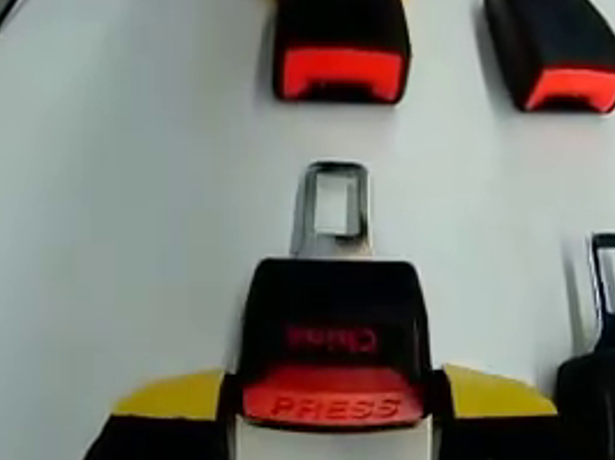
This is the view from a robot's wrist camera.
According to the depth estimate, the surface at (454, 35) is 20cm from the camera.
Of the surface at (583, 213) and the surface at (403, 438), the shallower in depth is the surface at (403, 438).
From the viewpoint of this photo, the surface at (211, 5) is 21cm away.
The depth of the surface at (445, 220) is 16cm.
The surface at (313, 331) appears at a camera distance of 12cm.
